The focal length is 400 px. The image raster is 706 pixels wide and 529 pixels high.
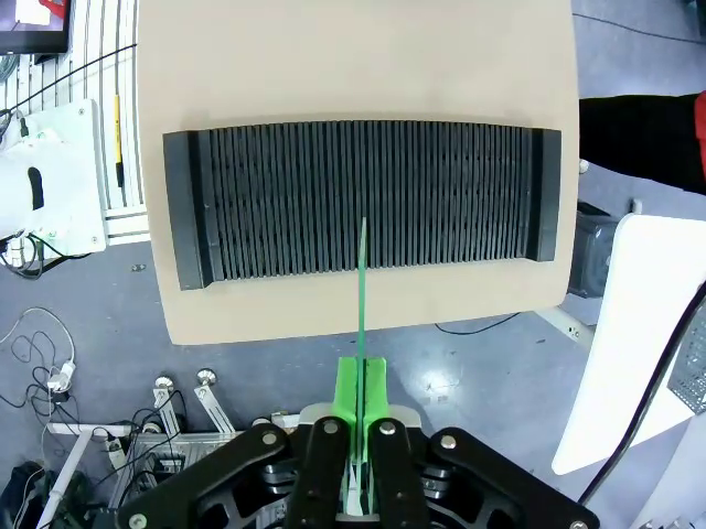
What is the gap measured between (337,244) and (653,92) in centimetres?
202.0

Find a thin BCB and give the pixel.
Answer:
[362,289]

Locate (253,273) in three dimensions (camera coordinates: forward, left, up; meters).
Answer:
(0.464, 0.119, 0.002)

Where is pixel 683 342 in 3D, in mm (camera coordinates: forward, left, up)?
(699, -798, -161)

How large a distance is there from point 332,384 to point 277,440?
1553 millimetres

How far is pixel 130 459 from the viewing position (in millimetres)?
1362

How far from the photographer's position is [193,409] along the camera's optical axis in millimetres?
1526

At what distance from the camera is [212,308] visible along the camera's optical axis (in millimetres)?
486

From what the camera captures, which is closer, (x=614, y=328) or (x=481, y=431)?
(x=614, y=328)

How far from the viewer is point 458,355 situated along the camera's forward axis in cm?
169.3

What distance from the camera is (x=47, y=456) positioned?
148.9 centimetres

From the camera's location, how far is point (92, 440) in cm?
150.2

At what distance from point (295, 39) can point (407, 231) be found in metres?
0.272

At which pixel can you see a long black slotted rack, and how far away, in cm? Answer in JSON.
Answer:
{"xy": [364, 198], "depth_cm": 45.6}

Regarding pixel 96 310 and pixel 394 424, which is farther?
pixel 96 310

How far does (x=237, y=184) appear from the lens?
16.66 inches

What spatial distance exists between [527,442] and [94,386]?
7.494 ft

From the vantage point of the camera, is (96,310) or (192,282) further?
(96,310)

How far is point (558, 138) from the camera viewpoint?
443 millimetres
